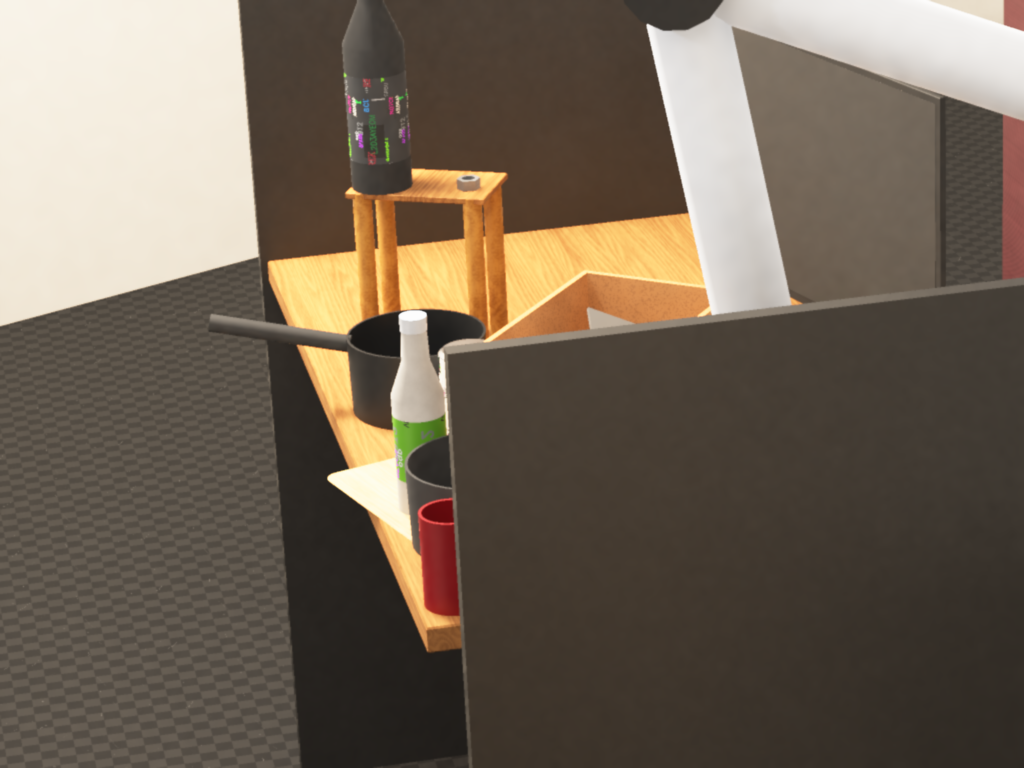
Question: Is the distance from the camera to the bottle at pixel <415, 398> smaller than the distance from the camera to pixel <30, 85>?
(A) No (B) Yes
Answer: (B) Yes

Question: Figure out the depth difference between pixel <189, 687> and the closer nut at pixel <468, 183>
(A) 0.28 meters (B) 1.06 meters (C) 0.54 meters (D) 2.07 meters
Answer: (B) 1.06 meters

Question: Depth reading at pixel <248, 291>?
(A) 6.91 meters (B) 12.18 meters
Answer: (A) 6.91 meters

